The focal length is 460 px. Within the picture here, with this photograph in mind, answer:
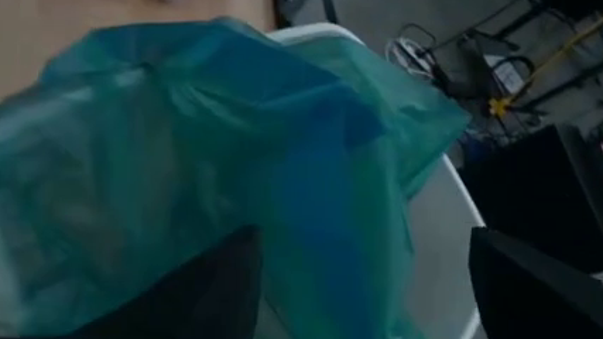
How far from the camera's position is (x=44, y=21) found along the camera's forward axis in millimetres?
510

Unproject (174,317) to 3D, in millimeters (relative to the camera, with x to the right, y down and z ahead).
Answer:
(-17, 20, 63)

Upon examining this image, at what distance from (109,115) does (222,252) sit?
97 millimetres

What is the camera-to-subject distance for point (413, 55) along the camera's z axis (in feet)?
8.336

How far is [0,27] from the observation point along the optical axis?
47.6 centimetres

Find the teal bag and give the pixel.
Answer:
[215,149]

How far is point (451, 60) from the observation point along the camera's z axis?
112.11 inches

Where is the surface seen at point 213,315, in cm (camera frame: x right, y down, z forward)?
(-1.4, 2.3, 7.2)

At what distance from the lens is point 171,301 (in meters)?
0.067

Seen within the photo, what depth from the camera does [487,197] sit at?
6.811ft

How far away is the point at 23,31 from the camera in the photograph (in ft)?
1.607

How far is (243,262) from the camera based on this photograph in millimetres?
86
